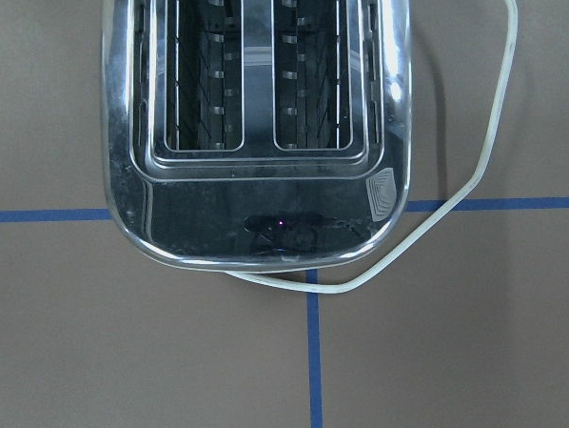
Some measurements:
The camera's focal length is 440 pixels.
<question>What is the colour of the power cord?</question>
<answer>White or pale grey.</answer>
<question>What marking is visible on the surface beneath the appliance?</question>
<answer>Straight blue lines run across the surface, one horizontally and one vertically.</answer>
<question>distance from pixel (x=224, y=38) to pixel (x=16, y=9)? Report lengths in meters. Tell me briefly.</question>
<answer>Best guess: 0.239 m.</answer>
<question>Let me check the distance from the chrome toaster seen at (x=253, y=120) to pixel (x=220, y=324). Report lengths in meters. Tell me briefly.</question>
<answer>The distance is about 0.226 m.</answer>
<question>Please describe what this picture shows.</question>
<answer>The picture shows a shiny metallic two-slot toaster seen from above, with its pale power cord curving beside it on a grey-brown surface marked with blue lines.</answer>
